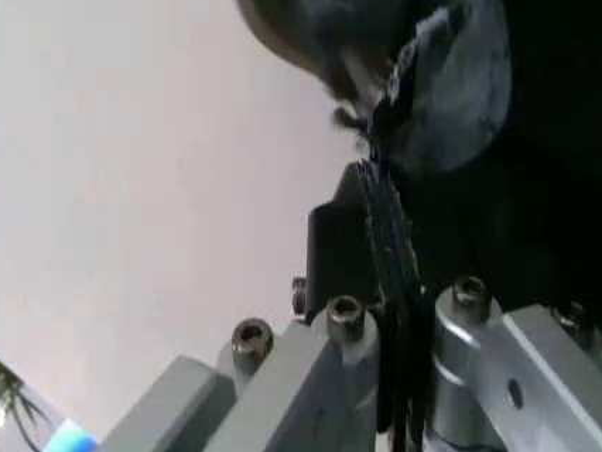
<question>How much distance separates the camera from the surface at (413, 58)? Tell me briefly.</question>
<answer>Roughly 127 millimeters.</answer>
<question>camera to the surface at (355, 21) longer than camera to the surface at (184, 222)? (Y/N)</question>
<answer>N</answer>
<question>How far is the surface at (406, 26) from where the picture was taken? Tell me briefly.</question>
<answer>About 131 millimeters.</answer>
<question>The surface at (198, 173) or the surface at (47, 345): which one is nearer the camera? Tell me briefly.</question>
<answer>The surface at (198, 173) is closer.</answer>
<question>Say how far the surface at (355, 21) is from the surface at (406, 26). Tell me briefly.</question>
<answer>Just about 15 millimeters.</answer>
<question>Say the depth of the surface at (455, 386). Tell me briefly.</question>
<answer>Its depth is about 94 millimeters.</answer>
